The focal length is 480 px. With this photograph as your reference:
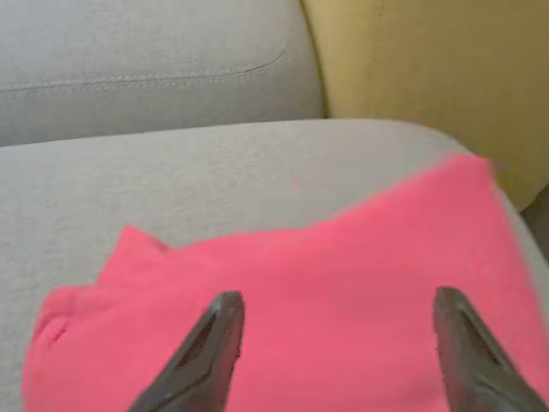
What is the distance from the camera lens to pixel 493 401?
0.234 ft

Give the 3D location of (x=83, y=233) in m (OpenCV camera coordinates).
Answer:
(-0.119, 0.018, 0.313)

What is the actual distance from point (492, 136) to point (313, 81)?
0.651ft

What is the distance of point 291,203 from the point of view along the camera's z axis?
32.2 cm

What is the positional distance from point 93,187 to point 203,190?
2.99 inches

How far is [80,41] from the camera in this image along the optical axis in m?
0.504

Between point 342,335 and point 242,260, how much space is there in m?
0.065

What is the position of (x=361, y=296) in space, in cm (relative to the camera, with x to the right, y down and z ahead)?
(4.4, 4.6, 23.4)

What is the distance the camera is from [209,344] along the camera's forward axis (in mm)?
94

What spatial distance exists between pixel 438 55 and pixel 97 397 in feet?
1.221

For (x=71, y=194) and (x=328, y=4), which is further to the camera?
(x=328, y=4)

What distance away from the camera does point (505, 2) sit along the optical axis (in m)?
0.384

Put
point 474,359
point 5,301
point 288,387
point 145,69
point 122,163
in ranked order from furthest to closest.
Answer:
point 145,69 > point 122,163 > point 5,301 > point 288,387 > point 474,359

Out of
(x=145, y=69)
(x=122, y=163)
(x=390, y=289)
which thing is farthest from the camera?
(x=145, y=69)

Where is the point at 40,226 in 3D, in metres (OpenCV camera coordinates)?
(-0.147, 0.014, 0.318)

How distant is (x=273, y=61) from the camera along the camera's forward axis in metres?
0.513

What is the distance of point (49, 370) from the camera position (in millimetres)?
221

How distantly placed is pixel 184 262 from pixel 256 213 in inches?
3.01

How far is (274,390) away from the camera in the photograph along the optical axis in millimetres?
207

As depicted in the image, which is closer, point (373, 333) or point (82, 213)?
point (373, 333)

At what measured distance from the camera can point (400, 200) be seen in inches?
10.66

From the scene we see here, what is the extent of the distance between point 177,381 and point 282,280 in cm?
15.9
